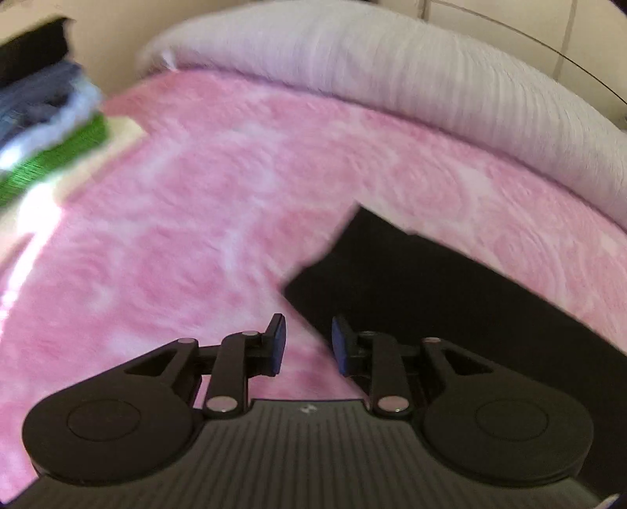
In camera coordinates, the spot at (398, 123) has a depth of 35.8 centimetres.
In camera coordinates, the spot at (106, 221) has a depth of 22.0 centimetres.
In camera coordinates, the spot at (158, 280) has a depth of 19.3 centimetres.
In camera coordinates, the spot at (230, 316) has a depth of 18.2 centimetres.
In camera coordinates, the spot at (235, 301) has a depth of 18.9 centimetres.
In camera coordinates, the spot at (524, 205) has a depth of 27.9 centimetres.
